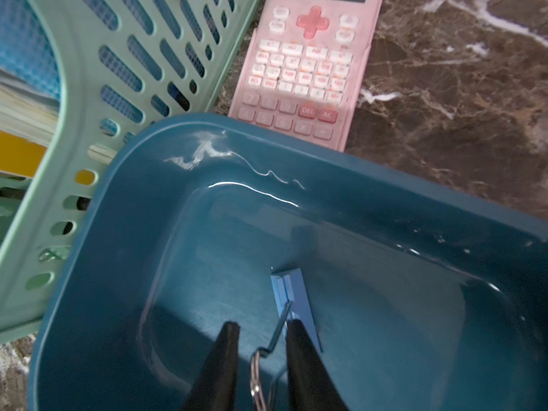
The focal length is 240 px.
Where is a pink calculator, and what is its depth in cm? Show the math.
Pixel: (297, 90)
Edge pixels: (251, 40), (364, 70)
Span in the image = sqrt((364 - 251)**2 + (70 - 40)**2) = 117 px
Physical span ~ 8.0 cm
Depth = focal length * physical span / span in the image = 240 * 8.0 / 117 = 16.4 cm
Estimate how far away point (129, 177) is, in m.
0.122
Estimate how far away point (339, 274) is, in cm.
15.0
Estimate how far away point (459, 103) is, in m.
0.153
